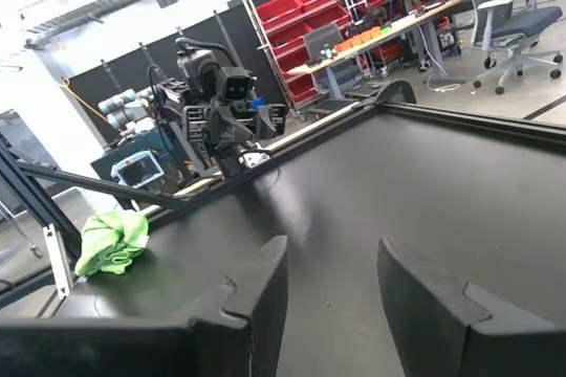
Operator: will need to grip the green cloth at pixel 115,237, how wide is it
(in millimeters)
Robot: 114 mm
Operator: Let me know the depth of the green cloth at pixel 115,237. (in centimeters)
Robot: 61.4 cm
